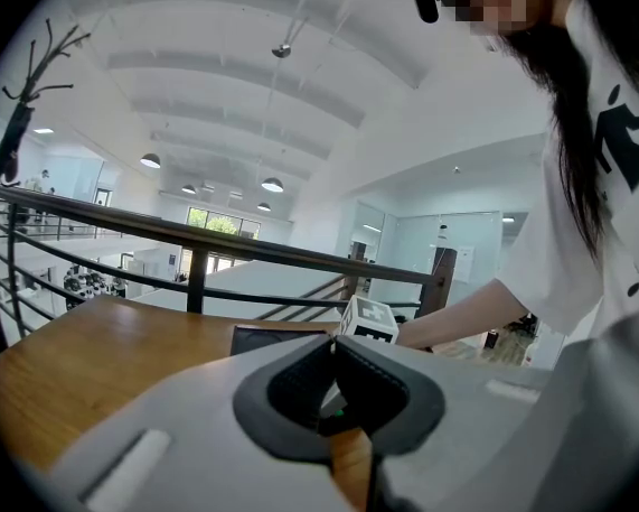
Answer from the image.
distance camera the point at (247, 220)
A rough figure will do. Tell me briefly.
It's about 5.7 metres away.
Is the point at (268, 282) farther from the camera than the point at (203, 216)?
No.
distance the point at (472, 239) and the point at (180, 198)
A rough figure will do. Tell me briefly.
Roughly 8.2 metres in a straight line.
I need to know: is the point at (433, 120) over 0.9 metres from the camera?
Yes.
